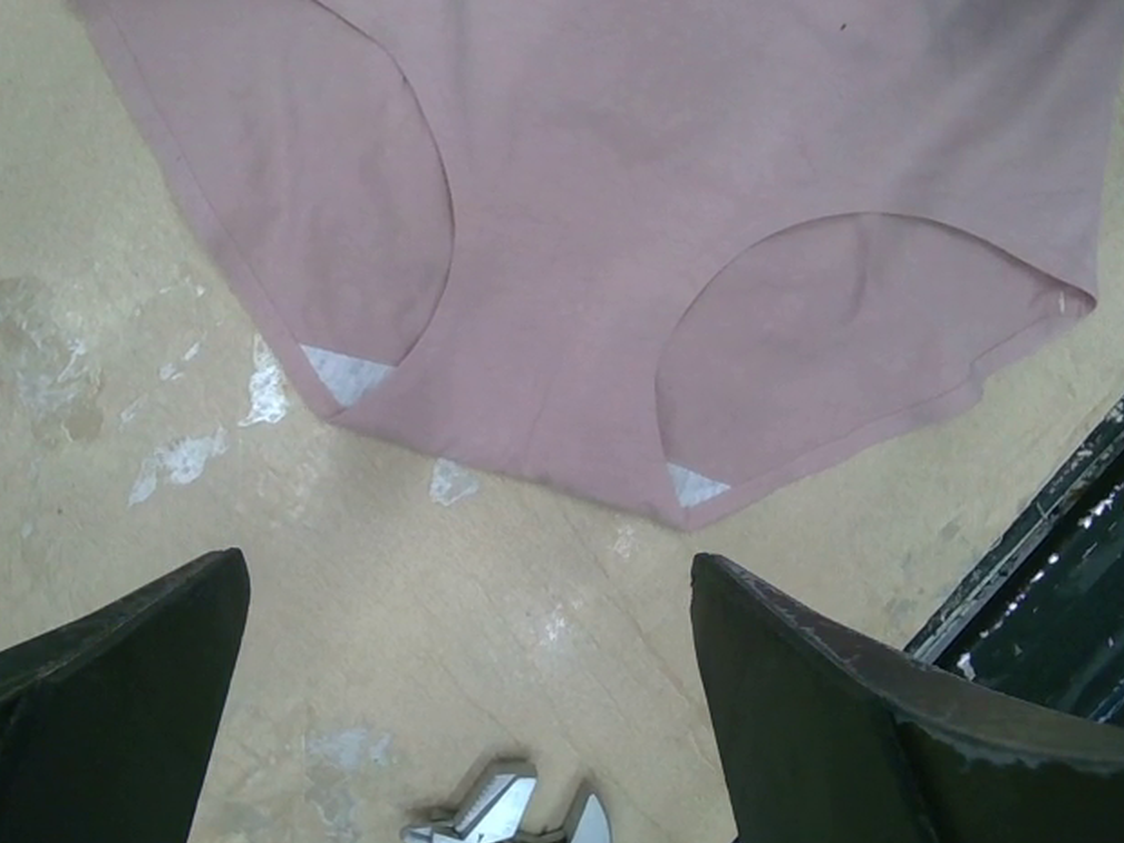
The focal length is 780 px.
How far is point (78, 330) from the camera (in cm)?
25.9
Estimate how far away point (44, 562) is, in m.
0.273
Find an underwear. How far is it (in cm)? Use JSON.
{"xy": [640, 245], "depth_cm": 26.5}
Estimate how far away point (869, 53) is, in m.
0.258
